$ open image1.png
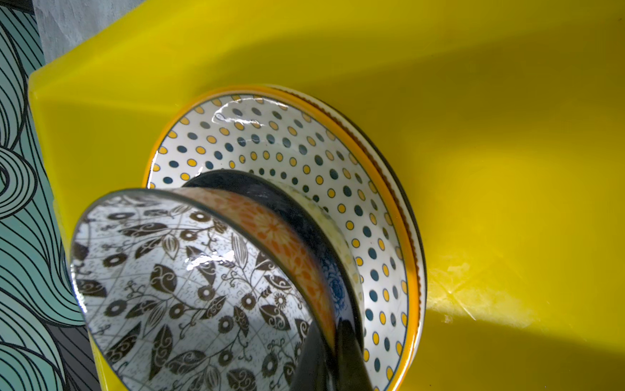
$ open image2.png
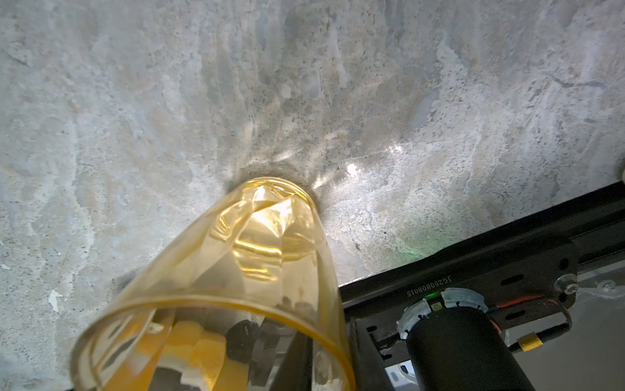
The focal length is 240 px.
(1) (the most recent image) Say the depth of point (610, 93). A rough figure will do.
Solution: I'd say 12 cm.
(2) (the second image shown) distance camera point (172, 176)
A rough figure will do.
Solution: Maybe 14 cm.
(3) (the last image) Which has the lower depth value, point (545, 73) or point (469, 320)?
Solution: Going with point (545, 73).
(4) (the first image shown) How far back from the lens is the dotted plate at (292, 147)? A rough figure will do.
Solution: I'd say 15 cm.
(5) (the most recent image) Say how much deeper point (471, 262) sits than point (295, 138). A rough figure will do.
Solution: 3 cm, approximately.
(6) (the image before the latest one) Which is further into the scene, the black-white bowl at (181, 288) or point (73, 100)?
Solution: Point (73, 100) is further.
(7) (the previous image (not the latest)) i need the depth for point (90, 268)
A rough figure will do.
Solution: 11 cm or so.
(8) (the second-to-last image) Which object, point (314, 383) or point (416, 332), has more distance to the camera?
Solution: Point (416, 332) is more distant.
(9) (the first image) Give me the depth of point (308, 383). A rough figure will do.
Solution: Roughly 6 cm from the viewpoint.
